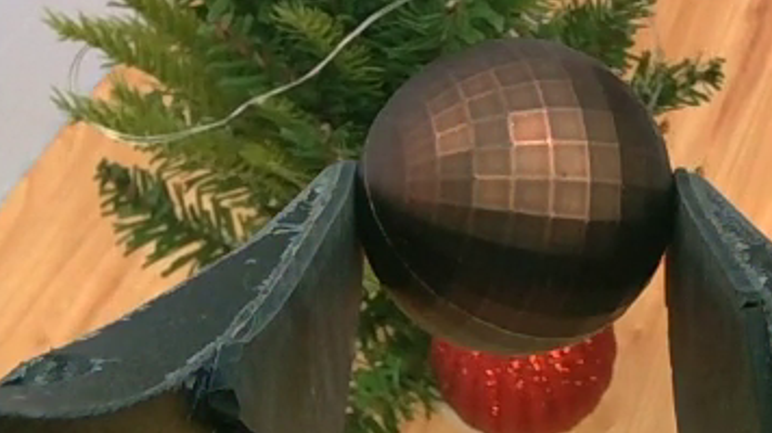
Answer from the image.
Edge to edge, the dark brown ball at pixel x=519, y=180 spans 4.3 cm.
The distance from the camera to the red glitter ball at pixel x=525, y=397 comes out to 26.7 cm.
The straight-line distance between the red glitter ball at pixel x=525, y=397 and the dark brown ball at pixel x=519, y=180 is 16.2 cm.
